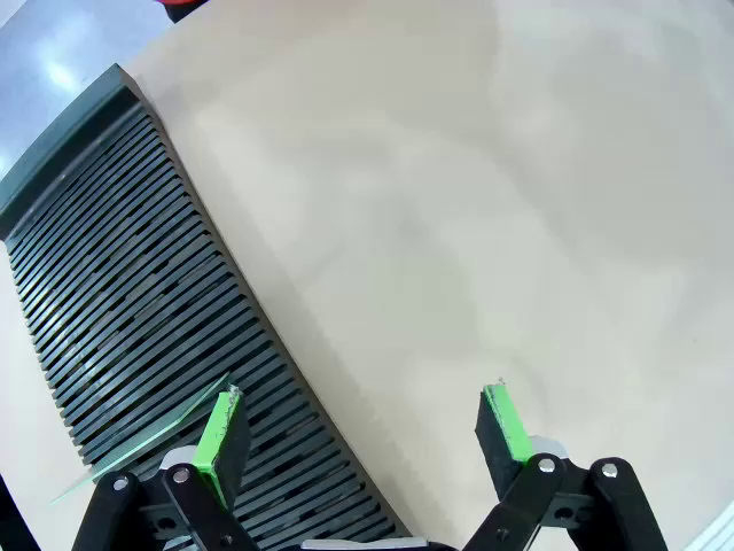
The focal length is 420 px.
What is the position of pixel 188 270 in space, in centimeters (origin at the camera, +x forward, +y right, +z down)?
(23.7, -10.8, -0.7)

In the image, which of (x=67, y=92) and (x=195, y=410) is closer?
(x=195, y=410)

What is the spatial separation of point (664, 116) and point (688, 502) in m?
0.289

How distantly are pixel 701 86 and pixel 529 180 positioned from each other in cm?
20.9

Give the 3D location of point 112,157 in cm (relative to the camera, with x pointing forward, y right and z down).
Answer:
(25.5, -18.5, -9.0)

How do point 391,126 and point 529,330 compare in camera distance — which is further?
point 391,126

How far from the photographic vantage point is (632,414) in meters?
0.220

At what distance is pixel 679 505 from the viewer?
20.4 centimetres

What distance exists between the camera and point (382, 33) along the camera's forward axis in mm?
271

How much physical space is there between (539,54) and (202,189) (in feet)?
0.863

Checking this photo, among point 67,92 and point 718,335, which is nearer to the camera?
point 718,335

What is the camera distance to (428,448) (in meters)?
0.230

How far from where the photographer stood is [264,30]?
28.2 cm

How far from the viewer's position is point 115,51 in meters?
1.426

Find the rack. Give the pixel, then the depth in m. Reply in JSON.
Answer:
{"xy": [127, 288], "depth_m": 0.239}

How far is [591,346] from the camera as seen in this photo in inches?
9.01

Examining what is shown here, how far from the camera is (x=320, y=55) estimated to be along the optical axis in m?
0.273

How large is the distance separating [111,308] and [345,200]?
17.1cm
